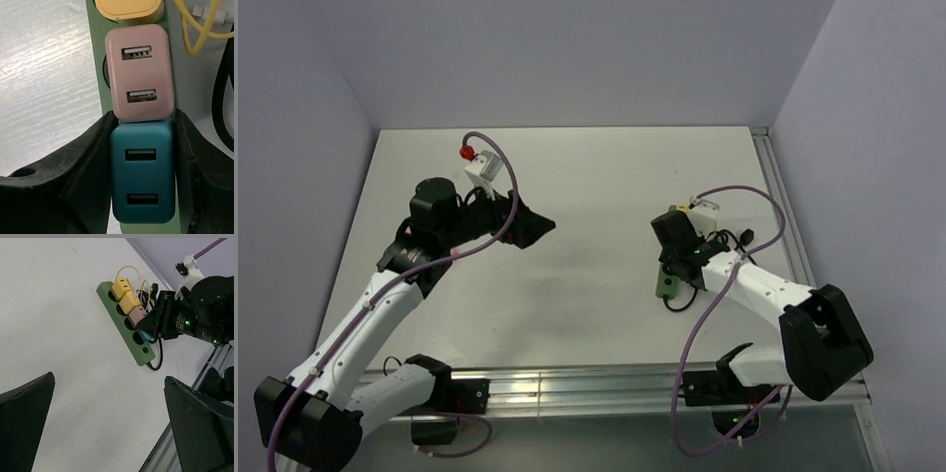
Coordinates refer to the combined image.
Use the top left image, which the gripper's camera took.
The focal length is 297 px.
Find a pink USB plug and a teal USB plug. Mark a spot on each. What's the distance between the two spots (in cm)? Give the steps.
Pink USB plug: at (138, 74), depth: about 11.4 cm
Teal USB plug: at (143, 176), depth: about 11.5 cm
Offset in the image plane: about 4.0 cm
Depth offset = 11.5 - 11.4 = 0.1 cm
Distance = sqrt(offset in the image plane^2 + depth offset^2) = sqrt(4.0^2 + 0.1^2) = 4.0 cm
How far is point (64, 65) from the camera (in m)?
0.196
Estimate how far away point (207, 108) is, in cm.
19.7
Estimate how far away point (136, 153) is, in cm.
11.5
